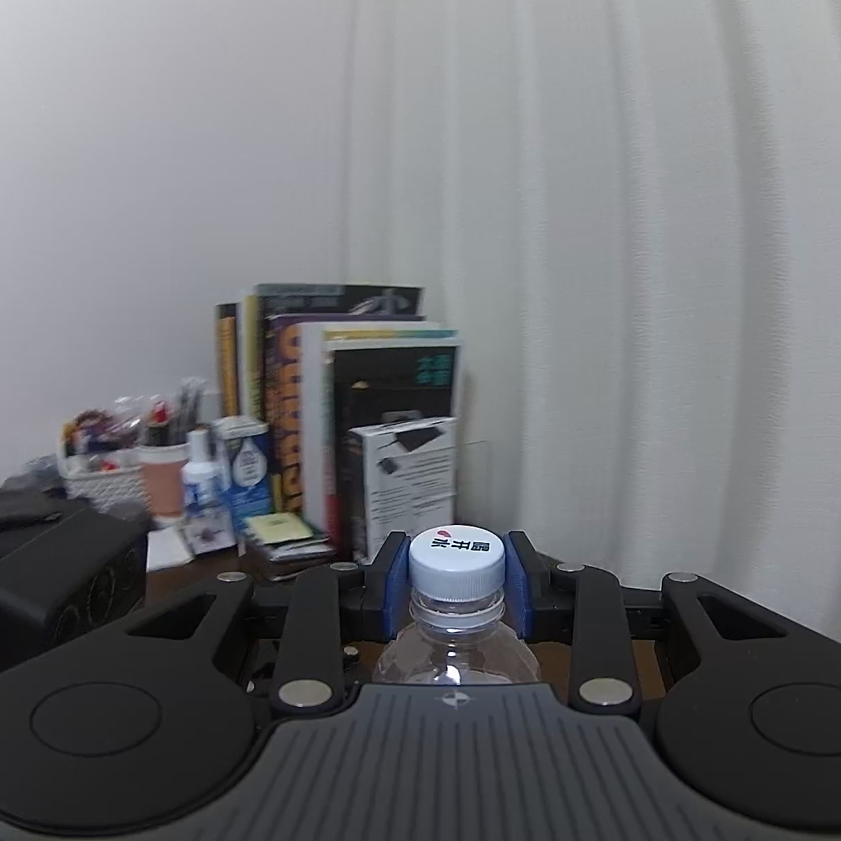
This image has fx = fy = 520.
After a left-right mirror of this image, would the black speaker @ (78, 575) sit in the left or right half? Right
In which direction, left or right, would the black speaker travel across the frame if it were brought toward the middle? Right
